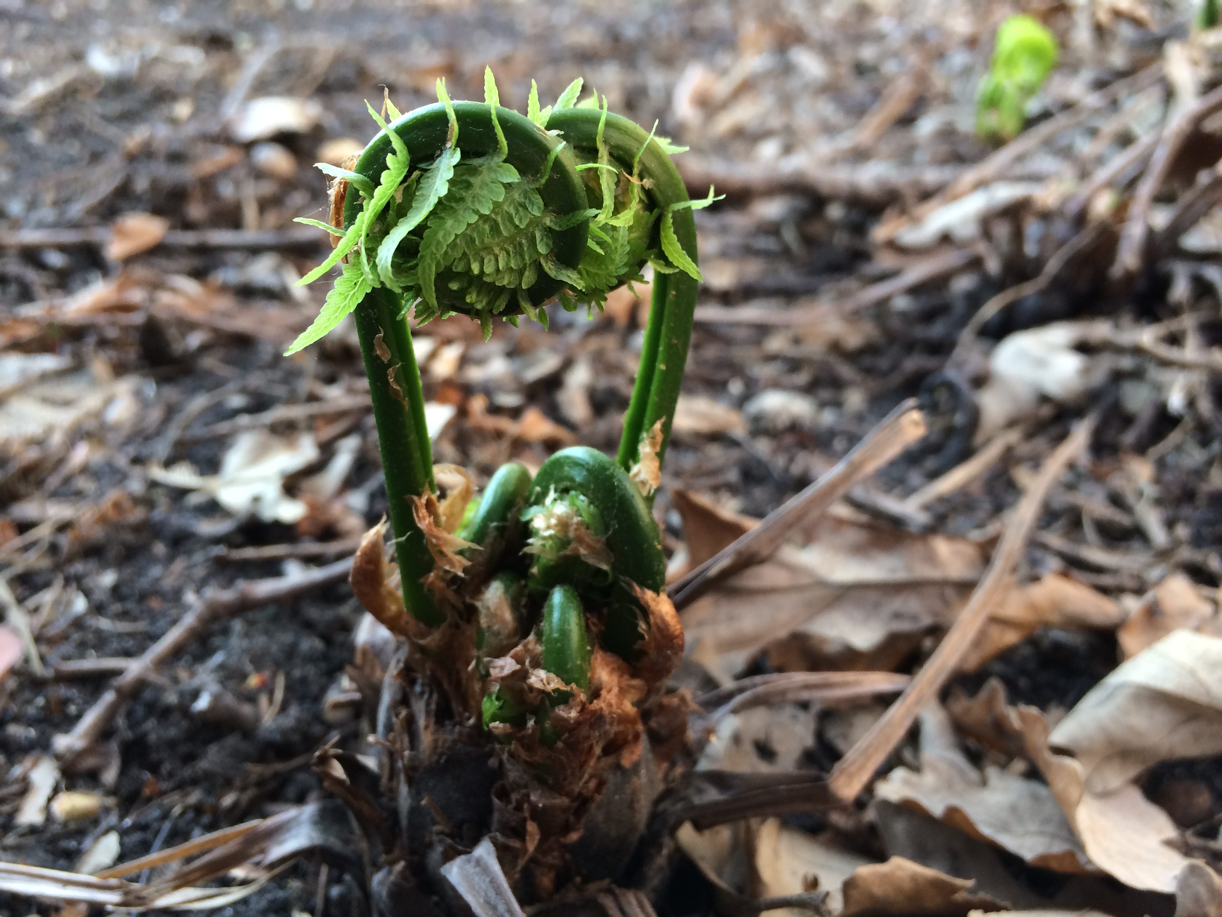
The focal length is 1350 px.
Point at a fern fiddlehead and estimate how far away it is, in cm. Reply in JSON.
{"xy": [583, 513], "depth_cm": 25.4}
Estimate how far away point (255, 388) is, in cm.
48.0
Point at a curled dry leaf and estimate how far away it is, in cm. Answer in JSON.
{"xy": [830, 593], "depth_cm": 35.6}
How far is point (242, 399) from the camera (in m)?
0.48
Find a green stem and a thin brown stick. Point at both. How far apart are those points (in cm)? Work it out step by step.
Green stem: pixel (398, 336), depth ≈ 23.2 cm
Thin brown stick: pixel (963, 628), depth ≈ 33.3 cm
Difference in the image plane ≈ 13.9 cm
Depth difference = 33.3 - 23.2 = 10.1 cm
Distance = √(difference in the image plane² + depth difference²) = √(13.9² + 10.1²) = 17.2 cm
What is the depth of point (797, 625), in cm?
35.0
